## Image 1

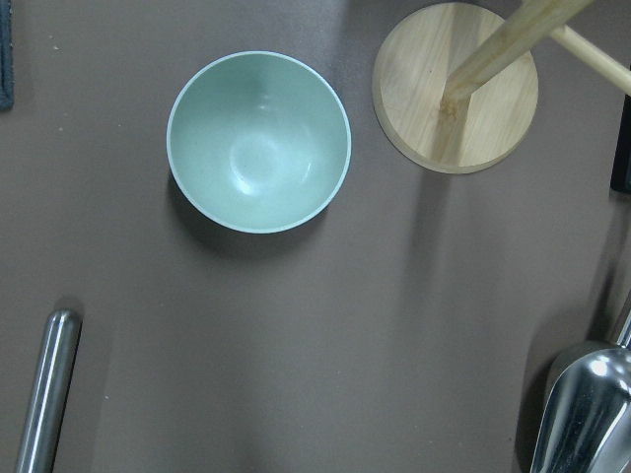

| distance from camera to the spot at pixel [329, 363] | 388 mm |
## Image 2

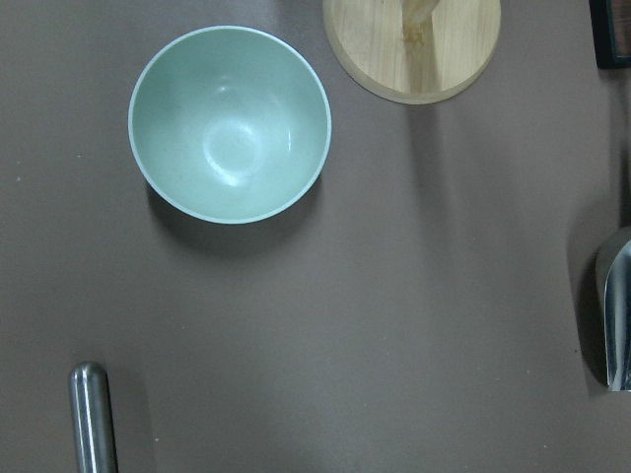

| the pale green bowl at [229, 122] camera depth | 350 mm |
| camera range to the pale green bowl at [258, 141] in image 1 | 379 mm |
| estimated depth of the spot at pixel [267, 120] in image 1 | 377 mm |
